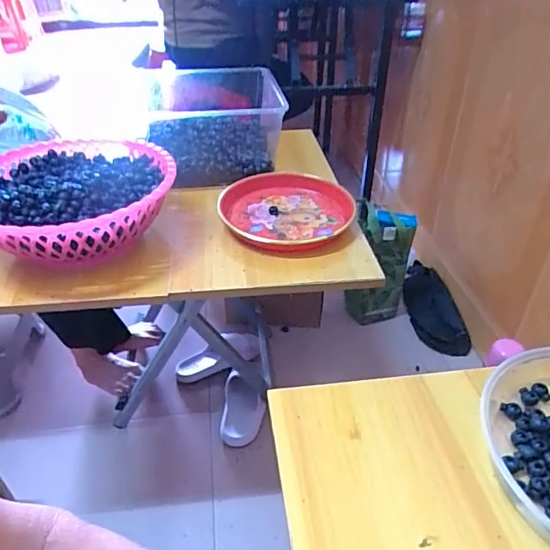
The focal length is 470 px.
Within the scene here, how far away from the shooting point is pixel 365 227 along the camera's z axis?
3.849ft

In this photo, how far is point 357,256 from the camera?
2.278 ft

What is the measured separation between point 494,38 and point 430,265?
65.1 cm

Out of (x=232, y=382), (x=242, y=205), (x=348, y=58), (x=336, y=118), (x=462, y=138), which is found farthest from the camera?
(x=336, y=118)

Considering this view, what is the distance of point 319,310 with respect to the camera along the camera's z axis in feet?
4.116

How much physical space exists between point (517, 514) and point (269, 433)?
2.166 ft

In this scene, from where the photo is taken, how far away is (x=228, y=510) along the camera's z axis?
888mm

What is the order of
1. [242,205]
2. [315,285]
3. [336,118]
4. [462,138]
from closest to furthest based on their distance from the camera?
[315,285] → [242,205] → [462,138] → [336,118]

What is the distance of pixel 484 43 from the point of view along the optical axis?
1206mm

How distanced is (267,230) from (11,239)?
1.168 ft

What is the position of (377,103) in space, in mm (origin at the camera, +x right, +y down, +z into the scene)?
(365, -612, 1673)

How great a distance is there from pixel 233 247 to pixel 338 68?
1.330 m

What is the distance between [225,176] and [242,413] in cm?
51.3

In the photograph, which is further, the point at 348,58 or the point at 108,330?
the point at 348,58

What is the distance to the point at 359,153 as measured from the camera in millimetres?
2007

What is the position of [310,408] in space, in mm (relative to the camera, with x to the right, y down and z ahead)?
(35, 133, 470)

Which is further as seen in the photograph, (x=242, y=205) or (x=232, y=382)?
(x=232, y=382)

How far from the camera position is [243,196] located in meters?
0.818

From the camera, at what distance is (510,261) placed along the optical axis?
3.857 feet

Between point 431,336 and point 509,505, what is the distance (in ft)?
2.910

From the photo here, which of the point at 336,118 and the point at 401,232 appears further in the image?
the point at 336,118

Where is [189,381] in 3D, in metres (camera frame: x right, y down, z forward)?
(-0.208, 0.258, 1.141)

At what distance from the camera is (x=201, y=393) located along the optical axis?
3.719 feet
